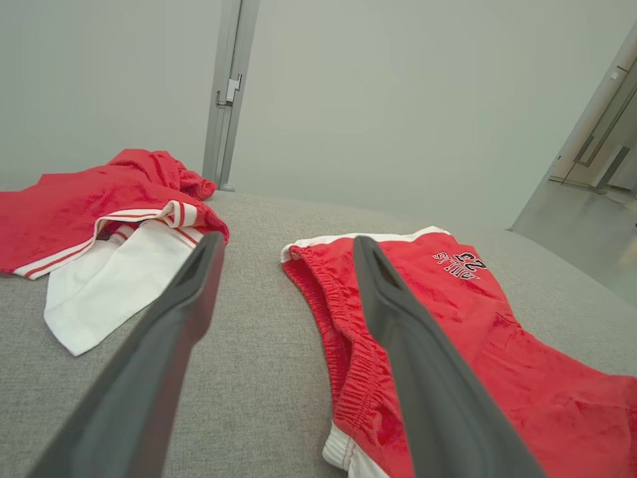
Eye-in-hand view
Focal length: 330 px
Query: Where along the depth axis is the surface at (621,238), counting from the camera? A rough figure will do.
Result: 274 cm
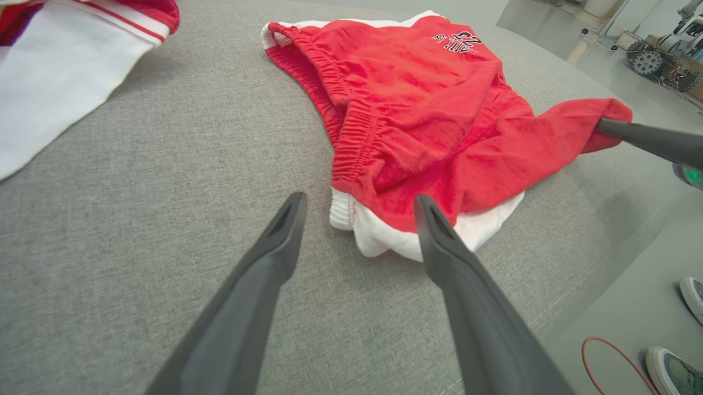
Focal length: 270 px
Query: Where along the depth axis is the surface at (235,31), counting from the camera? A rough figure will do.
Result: 25 cm
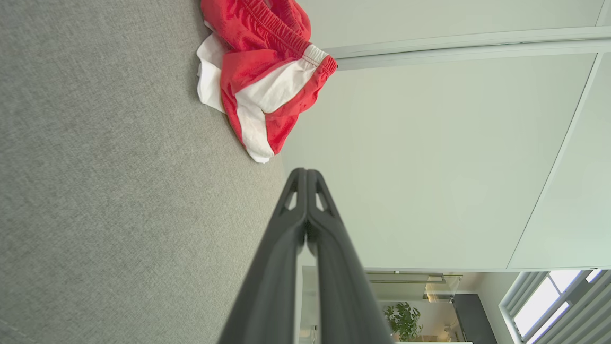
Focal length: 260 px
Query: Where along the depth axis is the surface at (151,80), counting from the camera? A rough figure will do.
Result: 18 cm
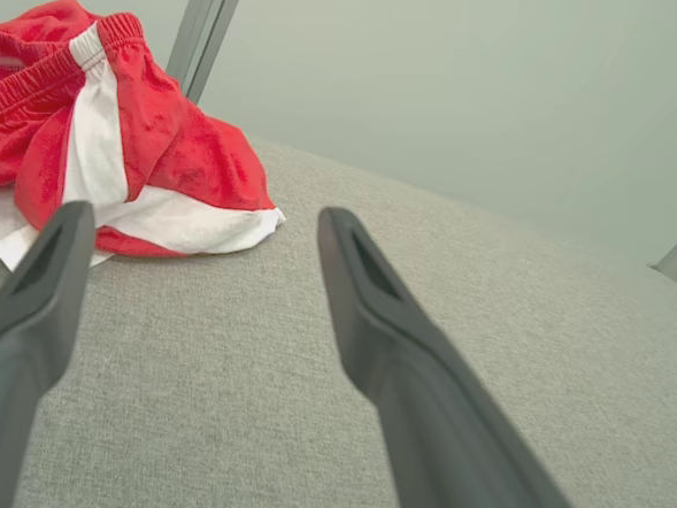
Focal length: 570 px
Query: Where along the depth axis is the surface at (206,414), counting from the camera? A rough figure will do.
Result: 26 cm
